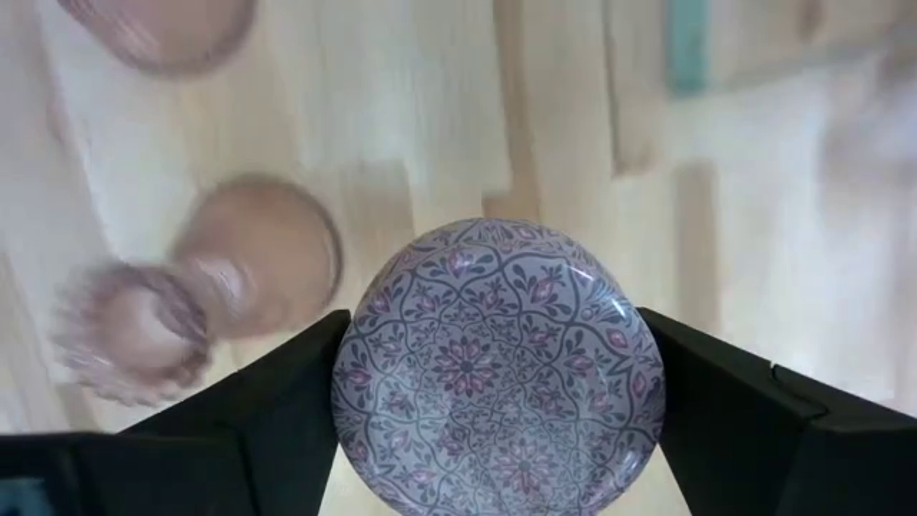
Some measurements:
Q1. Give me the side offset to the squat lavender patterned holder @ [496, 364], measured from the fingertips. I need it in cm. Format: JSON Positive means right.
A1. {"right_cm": -0.3}

